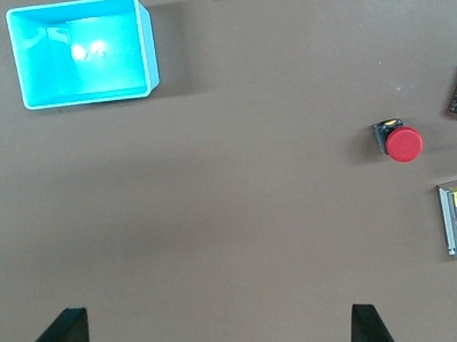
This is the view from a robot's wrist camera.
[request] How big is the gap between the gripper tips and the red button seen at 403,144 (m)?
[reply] 0.364 m
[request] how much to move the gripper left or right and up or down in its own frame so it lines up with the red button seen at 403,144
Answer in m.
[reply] right 0.174 m / up 0.039 m
